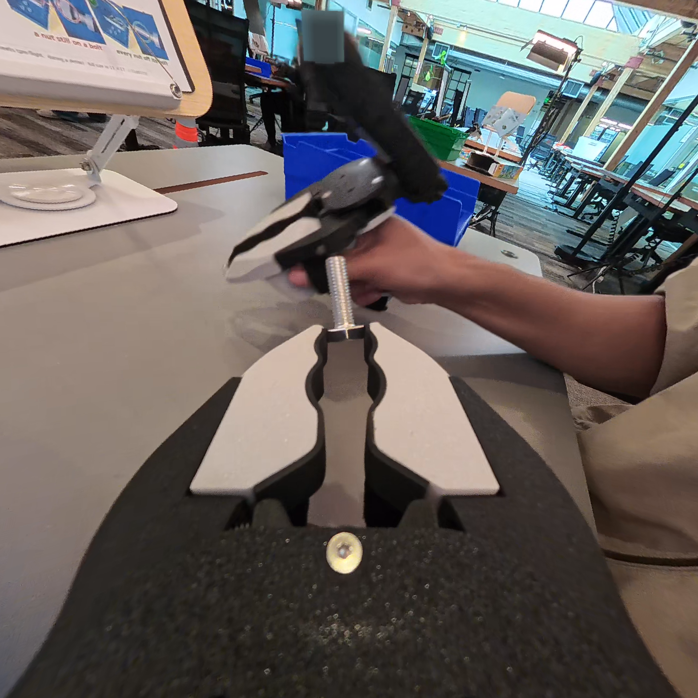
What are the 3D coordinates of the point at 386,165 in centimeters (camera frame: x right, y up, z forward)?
(2.7, 13.1, 20.9)

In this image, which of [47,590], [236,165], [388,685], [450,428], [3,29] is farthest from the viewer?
[236,165]

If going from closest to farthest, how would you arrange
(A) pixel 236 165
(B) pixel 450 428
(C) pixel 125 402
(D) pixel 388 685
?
(D) pixel 388 685 < (B) pixel 450 428 < (C) pixel 125 402 < (A) pixel 236 165

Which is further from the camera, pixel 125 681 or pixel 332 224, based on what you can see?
pixel 332 224

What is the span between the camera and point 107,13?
269mm

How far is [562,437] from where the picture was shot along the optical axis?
0.840 ft

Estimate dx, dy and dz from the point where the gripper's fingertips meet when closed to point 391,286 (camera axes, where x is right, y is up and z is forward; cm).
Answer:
(3.9, 4.5, 11.2)

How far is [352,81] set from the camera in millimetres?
162

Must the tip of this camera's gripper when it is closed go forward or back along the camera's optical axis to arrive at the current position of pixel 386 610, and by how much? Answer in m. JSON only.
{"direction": "back", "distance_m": 0.101}

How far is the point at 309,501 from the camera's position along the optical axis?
172 millimetres

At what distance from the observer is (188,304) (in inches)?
10.64

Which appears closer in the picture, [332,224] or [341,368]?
[332,224]

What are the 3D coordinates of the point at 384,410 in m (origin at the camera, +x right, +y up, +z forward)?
(0.010, -0.017, 0.082)

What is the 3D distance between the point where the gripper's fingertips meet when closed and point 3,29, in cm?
35.0

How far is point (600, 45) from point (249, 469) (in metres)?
8.17

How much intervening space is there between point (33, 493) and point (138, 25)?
421mm

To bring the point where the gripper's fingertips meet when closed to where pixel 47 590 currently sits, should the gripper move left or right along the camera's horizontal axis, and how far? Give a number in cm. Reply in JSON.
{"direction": "left", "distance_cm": 12.6}

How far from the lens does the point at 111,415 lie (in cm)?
18.2

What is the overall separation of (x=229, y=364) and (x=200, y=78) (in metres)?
0.36

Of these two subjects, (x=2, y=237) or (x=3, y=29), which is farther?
(x=2, y=237)

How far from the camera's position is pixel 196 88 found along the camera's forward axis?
0.34 metres

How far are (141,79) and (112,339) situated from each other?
273 millimetres

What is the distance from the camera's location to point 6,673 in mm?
106

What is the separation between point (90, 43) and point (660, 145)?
389.4cm

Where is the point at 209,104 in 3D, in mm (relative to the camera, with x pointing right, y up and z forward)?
(-170, 298, 357)

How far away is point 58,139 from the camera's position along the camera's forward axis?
2.41 m

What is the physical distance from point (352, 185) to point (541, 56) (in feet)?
9.09
